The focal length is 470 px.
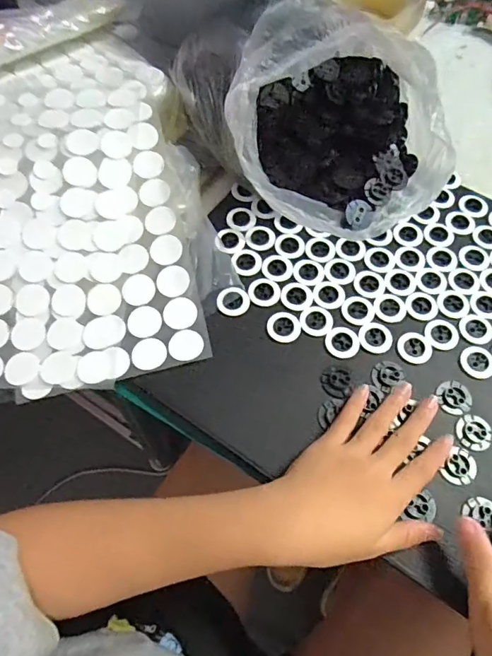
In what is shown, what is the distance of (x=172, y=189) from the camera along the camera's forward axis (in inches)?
16.79

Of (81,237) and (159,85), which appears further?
(159,85)

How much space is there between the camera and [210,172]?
48.4 cm

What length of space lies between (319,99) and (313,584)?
3.130 feet

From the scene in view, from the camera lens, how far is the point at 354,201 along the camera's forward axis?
436 millimetres

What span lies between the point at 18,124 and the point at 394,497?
0.444 metres

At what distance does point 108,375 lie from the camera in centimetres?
37.8

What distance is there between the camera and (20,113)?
43.4cm

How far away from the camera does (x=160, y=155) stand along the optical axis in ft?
1.420

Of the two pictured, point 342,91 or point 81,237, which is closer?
point 81,237

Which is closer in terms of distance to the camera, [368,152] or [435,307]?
[435,307]

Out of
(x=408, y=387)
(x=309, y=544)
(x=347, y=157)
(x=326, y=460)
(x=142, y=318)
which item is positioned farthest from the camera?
(x=347, y=157)

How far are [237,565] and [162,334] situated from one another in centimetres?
18.5

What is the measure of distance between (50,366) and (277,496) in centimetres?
21.3

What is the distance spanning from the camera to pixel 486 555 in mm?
295

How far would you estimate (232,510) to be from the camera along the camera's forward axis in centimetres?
31.2

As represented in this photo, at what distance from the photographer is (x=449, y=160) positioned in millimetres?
399

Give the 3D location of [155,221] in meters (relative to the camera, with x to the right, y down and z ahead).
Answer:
(-0.081, -0.095, 0.420)

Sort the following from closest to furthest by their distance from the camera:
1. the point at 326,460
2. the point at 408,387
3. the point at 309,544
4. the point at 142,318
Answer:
1. the point at 309,544
2. the point at 326,460
3. the point at 408,387
4. the point at 142,318

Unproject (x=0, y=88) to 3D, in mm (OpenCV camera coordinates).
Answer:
(-237, -231, 452)

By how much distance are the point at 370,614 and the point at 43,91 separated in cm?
62.8

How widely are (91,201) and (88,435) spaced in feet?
3.032

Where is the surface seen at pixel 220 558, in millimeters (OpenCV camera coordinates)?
(-16, 149, 303)
